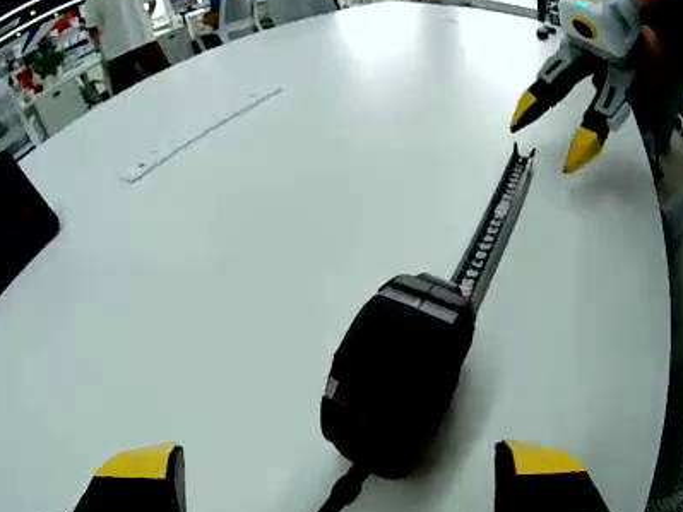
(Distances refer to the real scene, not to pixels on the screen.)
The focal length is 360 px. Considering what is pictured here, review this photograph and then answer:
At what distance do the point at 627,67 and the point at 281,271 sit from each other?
1.211 ft

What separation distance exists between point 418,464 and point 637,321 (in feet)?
0.66

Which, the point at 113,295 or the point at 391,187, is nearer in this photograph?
the point at 113,295

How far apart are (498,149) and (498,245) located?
0.18 m

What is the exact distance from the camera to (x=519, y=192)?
325mm

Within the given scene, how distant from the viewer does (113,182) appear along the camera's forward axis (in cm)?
45.6

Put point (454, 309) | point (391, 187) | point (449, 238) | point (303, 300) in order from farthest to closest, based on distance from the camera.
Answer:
point (391, 187) → point (449, 238) → point (303, 300) → point (454, 309)

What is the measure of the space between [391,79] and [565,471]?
2.249 ft

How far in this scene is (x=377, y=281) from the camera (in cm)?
26.6

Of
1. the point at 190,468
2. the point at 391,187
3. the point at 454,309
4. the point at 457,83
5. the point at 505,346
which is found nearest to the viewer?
the point at 454,309

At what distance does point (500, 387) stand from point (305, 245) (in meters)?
0.19

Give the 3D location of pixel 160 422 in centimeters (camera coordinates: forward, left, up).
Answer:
(19.6, 11.8, -10.5)

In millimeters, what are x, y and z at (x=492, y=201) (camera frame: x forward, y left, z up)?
(320, -141, 53)

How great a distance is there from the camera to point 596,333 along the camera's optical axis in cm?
20.8

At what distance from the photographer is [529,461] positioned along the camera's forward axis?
0.271ft

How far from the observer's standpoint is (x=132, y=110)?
750 millimetres

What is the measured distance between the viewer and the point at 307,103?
56.7 centimetres

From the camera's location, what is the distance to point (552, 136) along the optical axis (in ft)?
1.40

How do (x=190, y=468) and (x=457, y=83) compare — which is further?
(x=457, y=83)

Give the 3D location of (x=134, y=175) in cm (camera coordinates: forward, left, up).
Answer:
(46.0, 30.1, 11.8)

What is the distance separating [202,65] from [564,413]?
3.977 ft

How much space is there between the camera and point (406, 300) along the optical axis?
14.5 cm

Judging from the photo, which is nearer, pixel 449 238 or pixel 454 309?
pixel 454 309
